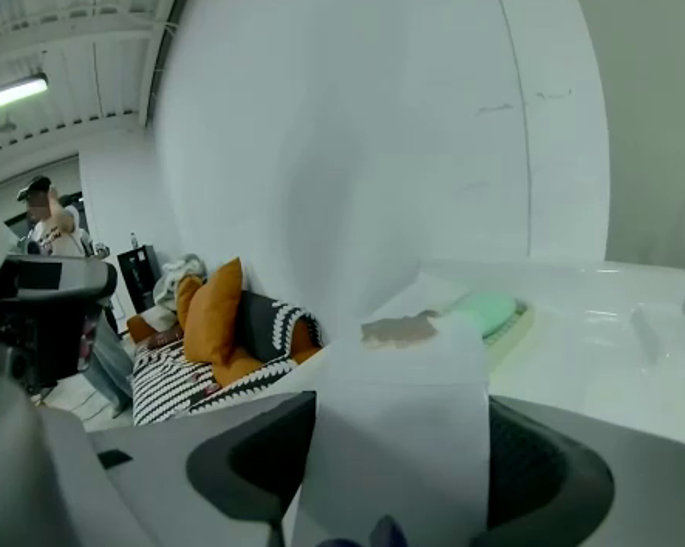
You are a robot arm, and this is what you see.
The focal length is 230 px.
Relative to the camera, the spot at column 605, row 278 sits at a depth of 15.5 cm.
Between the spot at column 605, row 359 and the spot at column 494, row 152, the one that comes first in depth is the spot at column 605, row 359.
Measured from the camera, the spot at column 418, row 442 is 7.6 cm away.
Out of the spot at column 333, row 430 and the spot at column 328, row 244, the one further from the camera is the spot at column 328, row 244.
